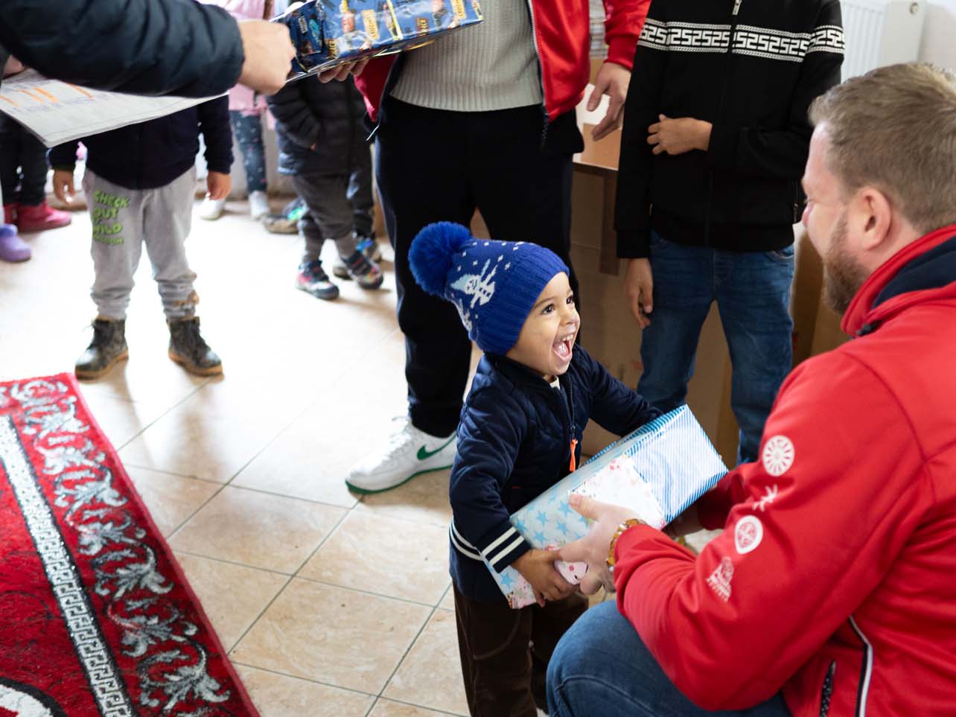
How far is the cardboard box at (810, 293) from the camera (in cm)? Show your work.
Opposite edges: (802, 232), (803, 361)
Physical size: about 29.8 cm
Size in the image = sqrt((803 - 802)^2 + (361 - 232)^2) = 129 px
Focal length: about 1040 px
Depth = focal length * physical size / size in the image = 1040 * 29.8 / 129 = 240.2 cm
